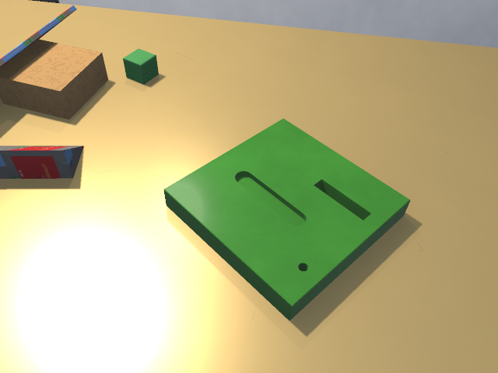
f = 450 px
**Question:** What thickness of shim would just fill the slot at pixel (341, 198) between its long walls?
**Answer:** 1.0 cm

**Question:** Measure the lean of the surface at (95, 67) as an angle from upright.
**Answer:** 0 deg

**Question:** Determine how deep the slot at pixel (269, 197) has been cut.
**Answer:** 0.5 cm

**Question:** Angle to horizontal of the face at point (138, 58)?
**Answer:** 1 deg

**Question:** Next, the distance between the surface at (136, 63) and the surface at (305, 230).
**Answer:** 25.3 cm

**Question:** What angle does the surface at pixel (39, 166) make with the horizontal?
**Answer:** 90 deg

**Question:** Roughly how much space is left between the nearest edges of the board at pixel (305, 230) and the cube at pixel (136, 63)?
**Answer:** 14.8 cm

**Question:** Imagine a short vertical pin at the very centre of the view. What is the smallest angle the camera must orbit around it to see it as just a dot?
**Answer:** 44 deg

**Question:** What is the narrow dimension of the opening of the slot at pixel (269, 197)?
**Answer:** 1.4 cm

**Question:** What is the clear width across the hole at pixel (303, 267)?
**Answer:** 0.7 cm

